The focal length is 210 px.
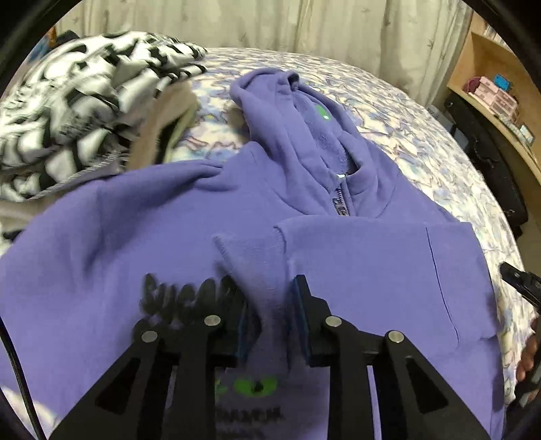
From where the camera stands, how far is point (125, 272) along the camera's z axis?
123 millimetres

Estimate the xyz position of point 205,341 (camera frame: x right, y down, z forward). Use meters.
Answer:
(-0.023, 0.040, 0.065)

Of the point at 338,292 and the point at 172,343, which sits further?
the point at 338,292

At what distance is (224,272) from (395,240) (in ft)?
0.532

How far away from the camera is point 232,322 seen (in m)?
0.081

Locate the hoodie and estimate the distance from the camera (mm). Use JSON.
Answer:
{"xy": [135, 237], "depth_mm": 137}

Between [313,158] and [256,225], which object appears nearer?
[256,225]

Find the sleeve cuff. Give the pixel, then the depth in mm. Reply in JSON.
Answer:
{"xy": [260, 271], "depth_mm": 122}

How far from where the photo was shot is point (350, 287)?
0.483 feet

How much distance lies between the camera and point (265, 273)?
0.401ft

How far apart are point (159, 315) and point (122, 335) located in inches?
1.35

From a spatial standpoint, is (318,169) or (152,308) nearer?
(152,308)

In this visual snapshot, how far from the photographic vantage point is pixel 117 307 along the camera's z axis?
10.9 centimetres

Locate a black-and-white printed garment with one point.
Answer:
(85, 102)

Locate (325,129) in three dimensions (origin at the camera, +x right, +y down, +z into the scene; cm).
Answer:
(7.4, -13.3, 24.7)

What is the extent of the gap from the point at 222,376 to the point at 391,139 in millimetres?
452

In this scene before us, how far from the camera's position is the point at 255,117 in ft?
0.656

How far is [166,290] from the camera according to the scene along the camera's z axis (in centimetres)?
12.4

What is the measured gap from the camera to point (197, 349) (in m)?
0.061

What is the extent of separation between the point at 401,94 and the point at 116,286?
3.581 ft
